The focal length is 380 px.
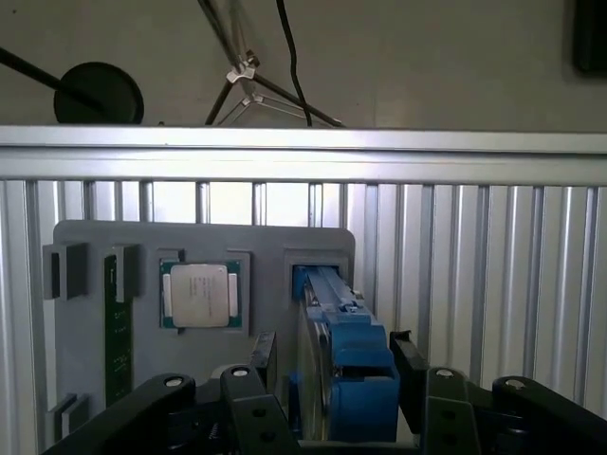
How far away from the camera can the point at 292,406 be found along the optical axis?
9.93 inches

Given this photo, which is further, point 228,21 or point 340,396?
point 228,21

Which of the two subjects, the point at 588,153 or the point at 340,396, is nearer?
the point at 340,396

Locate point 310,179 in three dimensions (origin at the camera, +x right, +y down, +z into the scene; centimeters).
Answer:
(0.5, -3.8, 26.7)

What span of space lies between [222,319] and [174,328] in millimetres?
36

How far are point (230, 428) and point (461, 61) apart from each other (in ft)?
4.138

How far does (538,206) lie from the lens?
274mm

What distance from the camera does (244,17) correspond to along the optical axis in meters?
1.095

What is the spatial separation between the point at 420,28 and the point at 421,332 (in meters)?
1.111

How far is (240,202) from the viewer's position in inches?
10.51

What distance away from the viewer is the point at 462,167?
0.272m

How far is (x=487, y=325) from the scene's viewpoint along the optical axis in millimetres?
273

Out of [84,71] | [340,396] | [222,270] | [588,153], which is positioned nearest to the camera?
[340,396]

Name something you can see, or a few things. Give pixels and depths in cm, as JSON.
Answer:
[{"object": "square silver chip", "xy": [199, 294], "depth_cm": 24.9}, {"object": "green memory stick", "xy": [118, 332], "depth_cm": 24.8}, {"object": "disk", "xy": [347, 350], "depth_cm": 11.7}]

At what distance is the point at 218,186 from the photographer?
0.874ft

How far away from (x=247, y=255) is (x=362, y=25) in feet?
3.543

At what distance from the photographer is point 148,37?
1089mm

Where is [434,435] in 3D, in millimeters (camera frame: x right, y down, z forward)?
(28, 43, 79)
